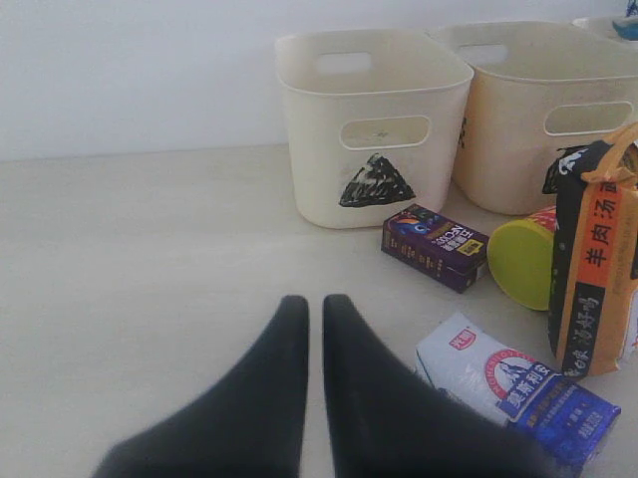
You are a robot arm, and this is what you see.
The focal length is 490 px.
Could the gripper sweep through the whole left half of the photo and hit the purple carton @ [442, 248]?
no
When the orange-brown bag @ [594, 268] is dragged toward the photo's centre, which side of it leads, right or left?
left
